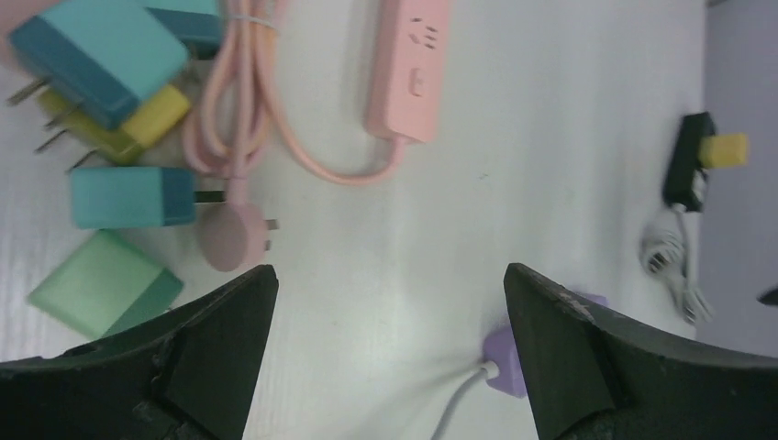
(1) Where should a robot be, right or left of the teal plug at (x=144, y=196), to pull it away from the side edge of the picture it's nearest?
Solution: Right
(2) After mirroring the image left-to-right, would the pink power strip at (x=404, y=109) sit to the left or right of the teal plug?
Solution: Left
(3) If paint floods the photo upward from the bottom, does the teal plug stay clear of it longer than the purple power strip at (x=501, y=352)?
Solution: Yes
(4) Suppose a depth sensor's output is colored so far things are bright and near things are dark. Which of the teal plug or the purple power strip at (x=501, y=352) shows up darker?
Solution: The teal plug
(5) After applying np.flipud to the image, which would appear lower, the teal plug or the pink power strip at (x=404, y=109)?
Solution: The pink power strip
